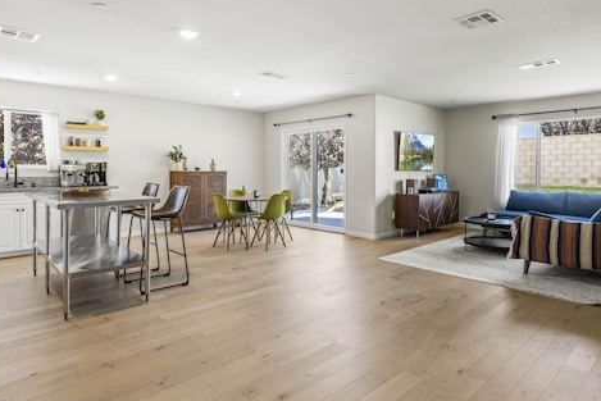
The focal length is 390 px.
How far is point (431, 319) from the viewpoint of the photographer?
3.19m

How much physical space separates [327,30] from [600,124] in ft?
18.2

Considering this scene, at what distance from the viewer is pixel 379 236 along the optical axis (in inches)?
267

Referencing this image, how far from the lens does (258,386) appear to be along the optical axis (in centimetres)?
227

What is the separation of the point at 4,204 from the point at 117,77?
2239 mm

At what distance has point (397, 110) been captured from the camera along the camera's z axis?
706 centimetres

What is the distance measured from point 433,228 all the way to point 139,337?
19.1 ft

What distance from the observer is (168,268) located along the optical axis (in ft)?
15.3

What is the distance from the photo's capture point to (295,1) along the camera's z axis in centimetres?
292

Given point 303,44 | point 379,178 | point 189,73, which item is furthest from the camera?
point 379,178

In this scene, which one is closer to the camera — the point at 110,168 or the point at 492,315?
the point at 492,315

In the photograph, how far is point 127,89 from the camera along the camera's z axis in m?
6.30

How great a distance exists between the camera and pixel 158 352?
2.69 metres

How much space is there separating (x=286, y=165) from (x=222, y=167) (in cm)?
135

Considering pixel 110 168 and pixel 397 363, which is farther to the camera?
pixel 110 168

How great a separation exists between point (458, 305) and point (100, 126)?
19.5 ft

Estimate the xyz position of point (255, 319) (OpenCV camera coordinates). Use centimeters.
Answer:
(-35, 95, 323)

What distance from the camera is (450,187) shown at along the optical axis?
8.34 metres

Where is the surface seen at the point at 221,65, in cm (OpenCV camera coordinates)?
(-99, -168, 481)

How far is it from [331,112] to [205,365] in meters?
5.59

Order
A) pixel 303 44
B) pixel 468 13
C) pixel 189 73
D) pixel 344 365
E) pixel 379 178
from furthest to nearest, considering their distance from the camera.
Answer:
1. pixel 379 178
2. pixel 189 73
3. pixel 303 44
4. pixel 468 13
5. pixel 344 365

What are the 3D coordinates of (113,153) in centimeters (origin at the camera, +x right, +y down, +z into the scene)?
(-319, -83, 678)
